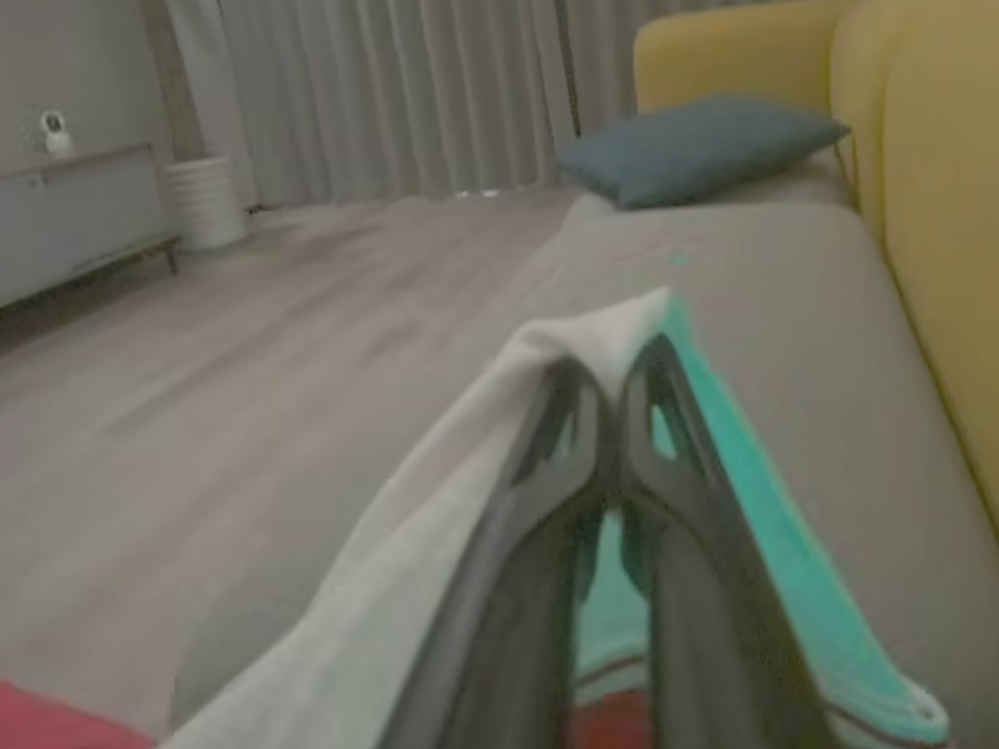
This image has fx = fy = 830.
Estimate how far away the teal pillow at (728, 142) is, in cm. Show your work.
Physical size: about 49.6 cm
Opposite edges: (580, 182), (826, 116)
Size in pixels = sqrt((826 - 580)^2 + (182 - 116)^2) = 255 px
Depth = focal length * physical size / size in pixels = 830 * 49.6 / 255 = 161.4 cm
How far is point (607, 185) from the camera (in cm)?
157.8
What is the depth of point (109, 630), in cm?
109.9
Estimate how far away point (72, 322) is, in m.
2.603
